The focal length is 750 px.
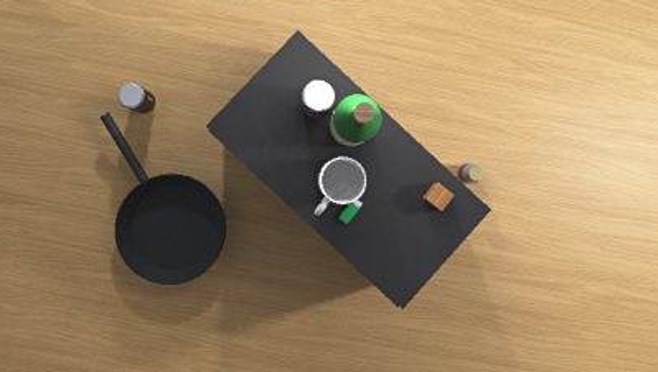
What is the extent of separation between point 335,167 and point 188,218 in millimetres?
468

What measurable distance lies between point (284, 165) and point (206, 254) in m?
0.42

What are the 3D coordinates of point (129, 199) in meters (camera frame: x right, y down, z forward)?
(-0.435, 0.029, 1.653)

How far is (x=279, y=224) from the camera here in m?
1.70

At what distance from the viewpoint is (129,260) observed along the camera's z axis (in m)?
1.65

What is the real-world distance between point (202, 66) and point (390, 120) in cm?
53.1

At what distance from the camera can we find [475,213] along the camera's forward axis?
4.541 feet

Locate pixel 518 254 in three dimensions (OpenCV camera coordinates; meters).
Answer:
(0.434, 0.156, 1.726)

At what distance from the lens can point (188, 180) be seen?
1.66 meters

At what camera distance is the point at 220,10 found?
1690mm

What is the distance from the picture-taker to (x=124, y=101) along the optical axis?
1.55m

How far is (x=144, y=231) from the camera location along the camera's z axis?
168.7cm

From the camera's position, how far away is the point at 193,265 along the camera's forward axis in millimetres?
1688

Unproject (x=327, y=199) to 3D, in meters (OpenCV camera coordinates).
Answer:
(-0.003, 0.023, 1.290)

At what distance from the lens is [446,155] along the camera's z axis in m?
1.72

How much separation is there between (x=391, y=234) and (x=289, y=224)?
38.3cm
